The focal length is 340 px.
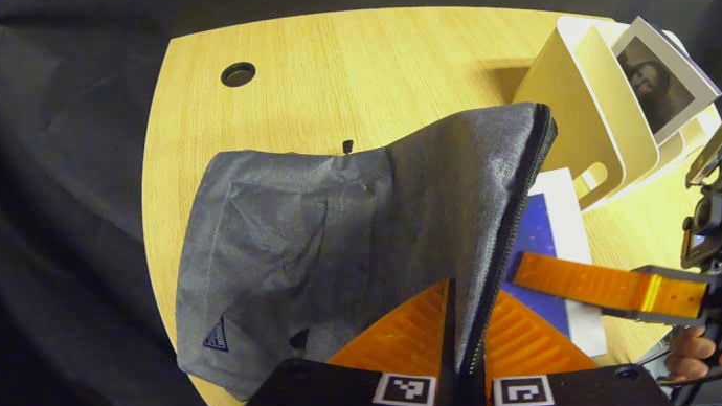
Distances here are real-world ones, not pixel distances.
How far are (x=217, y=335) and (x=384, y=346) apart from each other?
0.931ft

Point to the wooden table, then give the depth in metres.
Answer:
(314,70), 0.491 metres

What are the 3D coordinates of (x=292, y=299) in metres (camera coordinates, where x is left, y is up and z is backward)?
(0.076, -0.114, -0.333)

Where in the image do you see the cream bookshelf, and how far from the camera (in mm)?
(593,102), 291 mm

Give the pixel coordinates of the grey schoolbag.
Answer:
(337, 240)

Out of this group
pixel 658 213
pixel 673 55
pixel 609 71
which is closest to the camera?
pixel 673 55

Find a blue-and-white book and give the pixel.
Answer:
(555, 228)

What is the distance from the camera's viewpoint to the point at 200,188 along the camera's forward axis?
0.377 m

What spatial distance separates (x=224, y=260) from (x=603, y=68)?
55.3cm

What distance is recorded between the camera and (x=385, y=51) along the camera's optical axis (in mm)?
516

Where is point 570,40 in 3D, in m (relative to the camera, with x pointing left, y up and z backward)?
(-0.286, 0.261, -0.351)

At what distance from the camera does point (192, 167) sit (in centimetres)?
41.8

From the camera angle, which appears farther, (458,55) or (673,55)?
(458,55)

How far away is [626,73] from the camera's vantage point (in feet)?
1.062

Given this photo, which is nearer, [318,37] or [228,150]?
[228,150]

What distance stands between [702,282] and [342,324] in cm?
29.7

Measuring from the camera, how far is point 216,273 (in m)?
0.330

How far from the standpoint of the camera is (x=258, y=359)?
0.302 meters

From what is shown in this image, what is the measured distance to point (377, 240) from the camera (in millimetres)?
341

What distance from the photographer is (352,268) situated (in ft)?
1.114

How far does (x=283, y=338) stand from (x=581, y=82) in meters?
0.461
